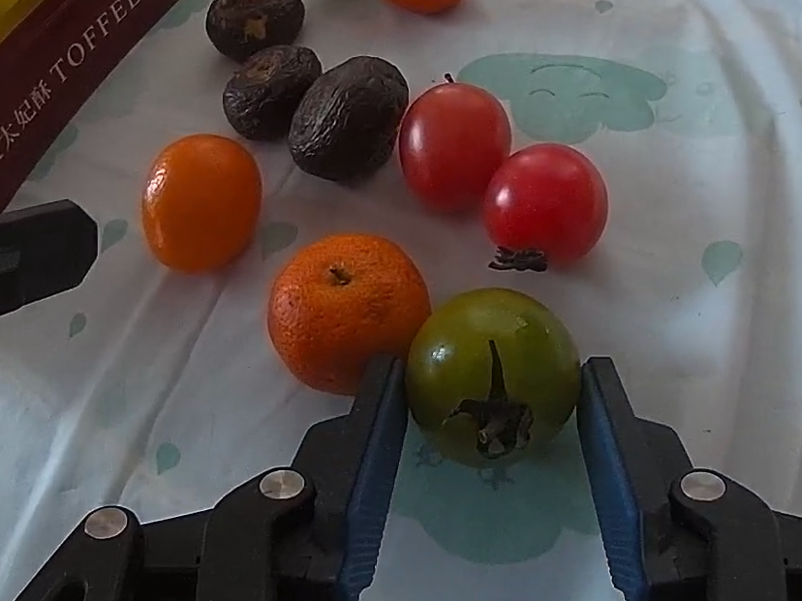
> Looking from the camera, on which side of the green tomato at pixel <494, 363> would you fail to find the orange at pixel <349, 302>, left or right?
right
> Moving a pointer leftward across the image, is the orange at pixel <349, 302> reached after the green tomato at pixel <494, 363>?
yes
